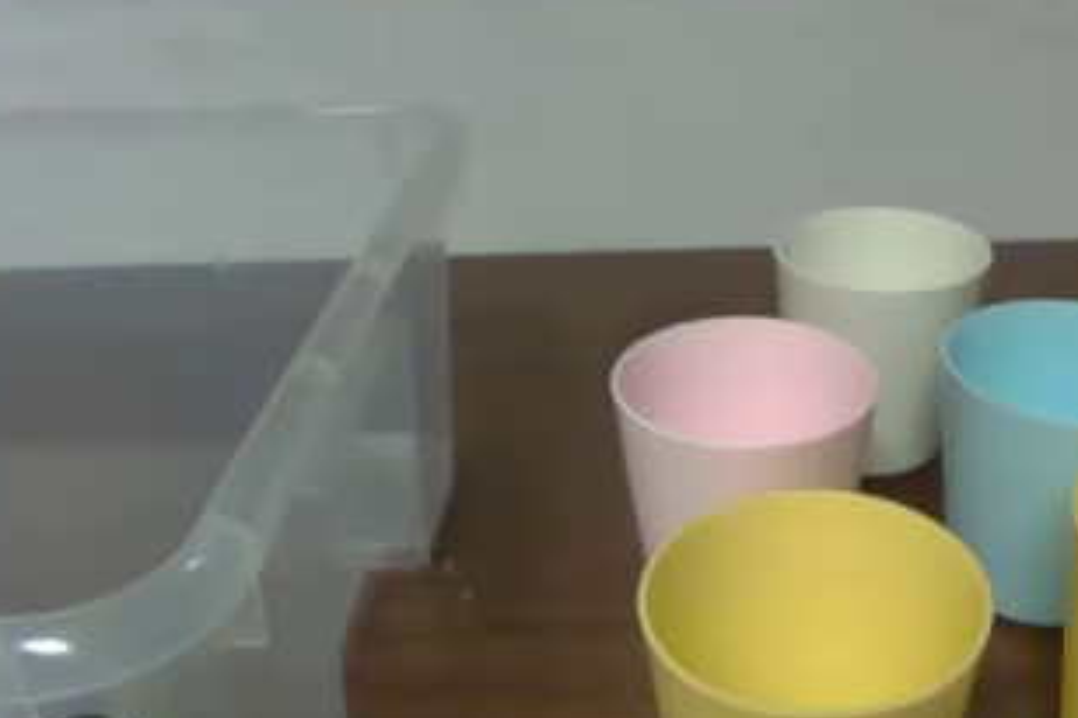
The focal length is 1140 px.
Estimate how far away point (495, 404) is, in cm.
47.9
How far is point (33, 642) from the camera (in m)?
0.164
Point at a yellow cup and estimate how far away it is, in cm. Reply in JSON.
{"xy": [810, 597], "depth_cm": 28.2}
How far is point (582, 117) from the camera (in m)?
0.563
